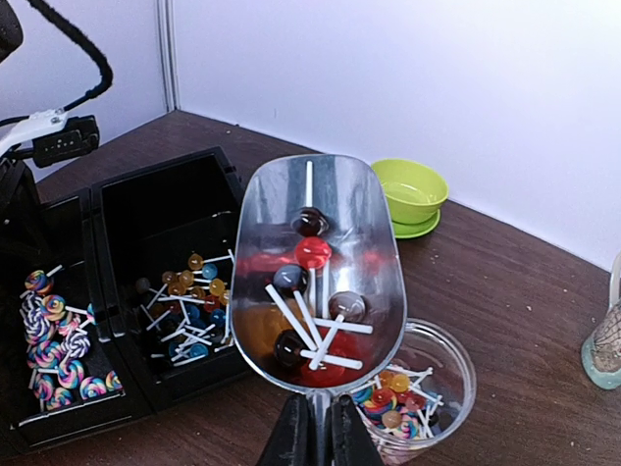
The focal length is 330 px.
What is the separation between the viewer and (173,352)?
0.708 feet

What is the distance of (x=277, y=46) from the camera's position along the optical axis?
0.527 m

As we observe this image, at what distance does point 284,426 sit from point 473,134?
1.572ft

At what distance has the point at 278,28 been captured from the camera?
507mm

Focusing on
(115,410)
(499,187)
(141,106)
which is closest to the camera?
(115,410)

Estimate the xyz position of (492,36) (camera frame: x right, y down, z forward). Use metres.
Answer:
(0.242, -0.261, 0.343)

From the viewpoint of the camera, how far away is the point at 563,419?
0.227m

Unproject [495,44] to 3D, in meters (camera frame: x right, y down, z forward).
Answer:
(0.247, -0.252, 0.347)

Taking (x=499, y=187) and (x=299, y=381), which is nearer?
(x=299, y=381)

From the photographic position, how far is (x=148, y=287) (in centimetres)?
25.6

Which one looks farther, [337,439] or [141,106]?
[141,106]

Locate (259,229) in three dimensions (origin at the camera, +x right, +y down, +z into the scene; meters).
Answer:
(-0.020, -0.002, 0.132)

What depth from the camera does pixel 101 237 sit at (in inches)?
8.08

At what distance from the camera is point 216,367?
19.1cm

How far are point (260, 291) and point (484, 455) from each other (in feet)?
0.835

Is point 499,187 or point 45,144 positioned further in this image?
point 499,187

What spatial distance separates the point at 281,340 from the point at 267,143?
20.87 inches

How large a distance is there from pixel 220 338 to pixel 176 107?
2.343 feet

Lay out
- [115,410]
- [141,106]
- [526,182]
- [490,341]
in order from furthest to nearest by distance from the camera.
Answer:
[141,106], [526,182], [490,341], [115,410]

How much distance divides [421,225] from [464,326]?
15.0 centimetres

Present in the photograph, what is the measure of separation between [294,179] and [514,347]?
0.308 m

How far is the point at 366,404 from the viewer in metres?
0.216

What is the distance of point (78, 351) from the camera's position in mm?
212
